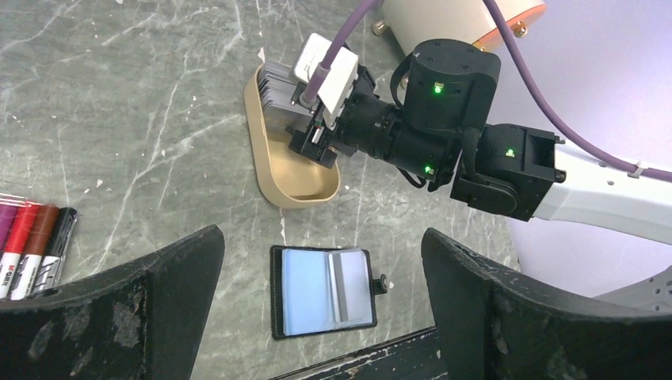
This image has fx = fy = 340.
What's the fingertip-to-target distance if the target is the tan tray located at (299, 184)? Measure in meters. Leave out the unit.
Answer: 0.312
